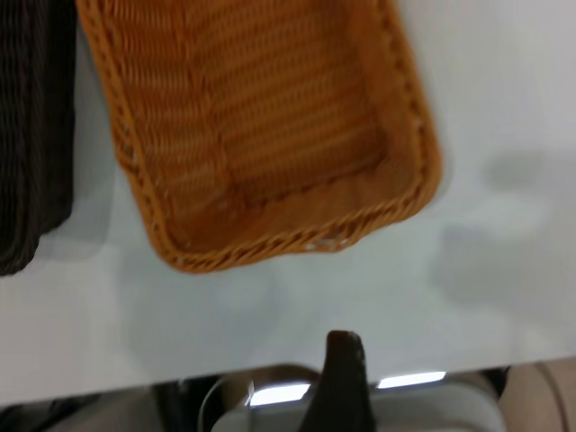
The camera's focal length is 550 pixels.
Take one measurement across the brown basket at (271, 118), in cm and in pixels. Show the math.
Real span ≈ 20.2 cm
Edges: (114, 140), (422, 91)
Span in pixels = √((422 - 114)² + (140 - 91)²) = 312 px
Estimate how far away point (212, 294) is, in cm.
46.7
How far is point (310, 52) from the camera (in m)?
0.42
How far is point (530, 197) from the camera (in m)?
0.38
